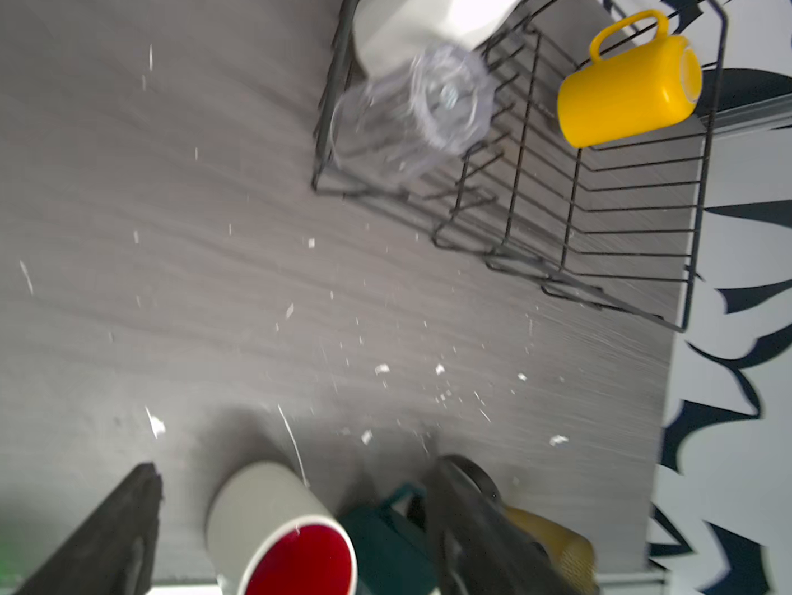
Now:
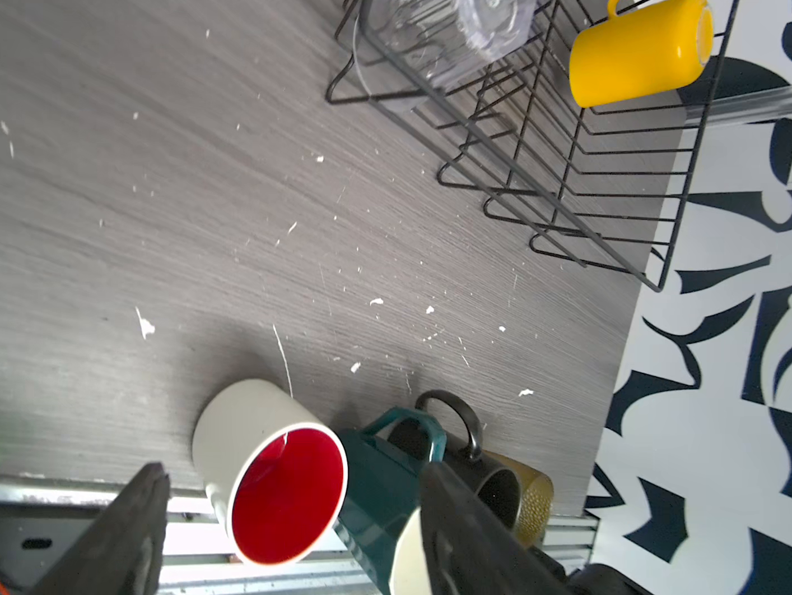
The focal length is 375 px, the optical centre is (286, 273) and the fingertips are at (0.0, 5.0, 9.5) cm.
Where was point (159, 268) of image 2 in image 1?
[165, 369]
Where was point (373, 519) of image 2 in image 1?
out of view
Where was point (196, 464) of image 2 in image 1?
[210, 554]
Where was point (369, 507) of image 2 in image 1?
out of view
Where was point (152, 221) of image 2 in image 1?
[155, 327]
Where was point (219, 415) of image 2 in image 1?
[230, 502]
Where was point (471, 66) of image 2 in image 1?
[438, 159]
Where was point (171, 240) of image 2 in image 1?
[175, 341]
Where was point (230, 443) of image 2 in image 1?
[241, 530]
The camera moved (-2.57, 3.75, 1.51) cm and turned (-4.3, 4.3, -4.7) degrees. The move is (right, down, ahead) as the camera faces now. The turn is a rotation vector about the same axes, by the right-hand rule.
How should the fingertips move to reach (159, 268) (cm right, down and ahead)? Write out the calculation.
In image 1: (165, 369)
Lens distortion: small, but non-square pixels can throw off triangulation
Depth by eye ~ 24.2 cm
Right of the camera = (x - centre x) * depth / focal length = (159 - 286) * 24.2 / 375 = -8.2 cm
Down from the camera = (y - centre y) * depth / focal length = (268 - 273) * 24.2 / 375 = -0.3 cm
From the fingertips = (right, down, depth) - fingertips = (-8.2, -0.3, 24.2) - (0.0, 5.0, 9.5) = (-8.2, -5.3, 14.7) cm
Would closing now pinch that exact spot? no
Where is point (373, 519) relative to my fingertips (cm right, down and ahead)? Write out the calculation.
In image 1: out of view, so can't triangulate
Depth by eye ~ 26.6 cm
Right of the camera ~ 6.1 cm
Down from the camera ~ 16.3 cm
From the fingertips = (right, down, depth) - fingertips = (6.1, 16.3, 26.6) - (0.0, 5.0, 9.5) = (6.1, 11.3, 17.1) cm
Would closing now pinch that exact spot? no
